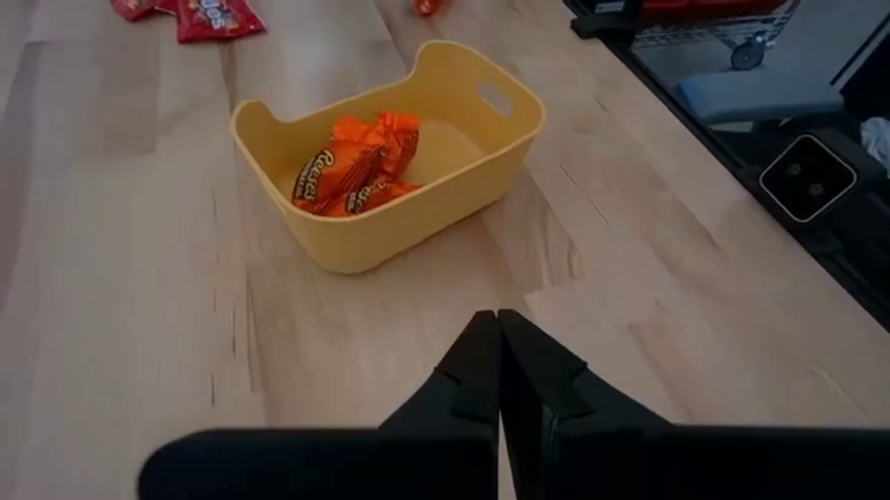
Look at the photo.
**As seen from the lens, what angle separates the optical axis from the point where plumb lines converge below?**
37°.

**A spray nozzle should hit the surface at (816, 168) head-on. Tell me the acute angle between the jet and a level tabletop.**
12°.

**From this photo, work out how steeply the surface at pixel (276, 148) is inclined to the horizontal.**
84°.

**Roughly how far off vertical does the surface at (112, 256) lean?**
90°.

